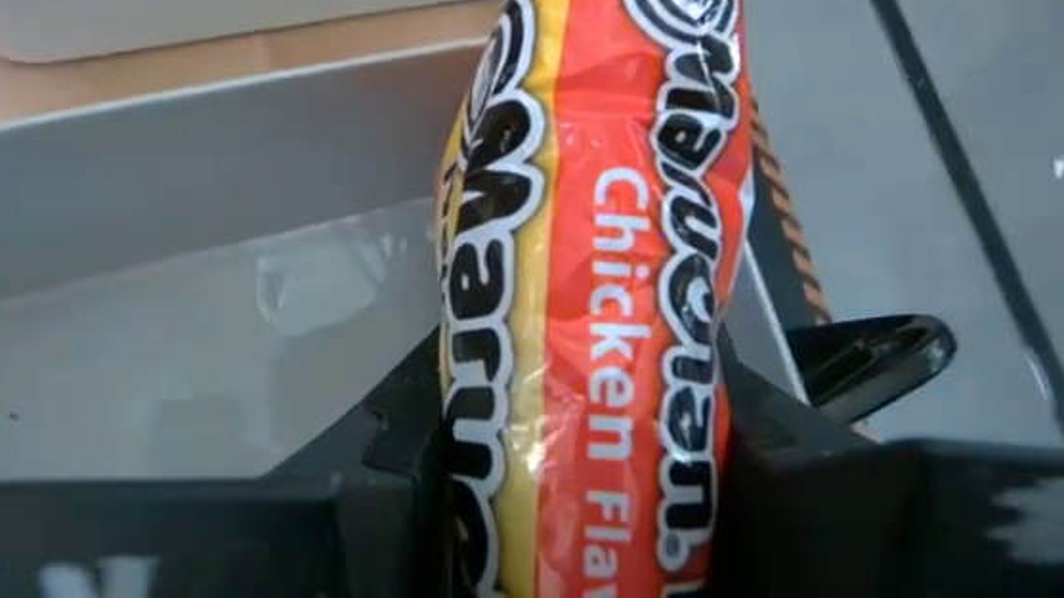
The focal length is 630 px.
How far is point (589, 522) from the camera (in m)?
0.06
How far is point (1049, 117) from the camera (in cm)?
104.5
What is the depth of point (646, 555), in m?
0.06
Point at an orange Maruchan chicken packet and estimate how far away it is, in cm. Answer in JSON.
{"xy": [596, 188], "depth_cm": 6.8}
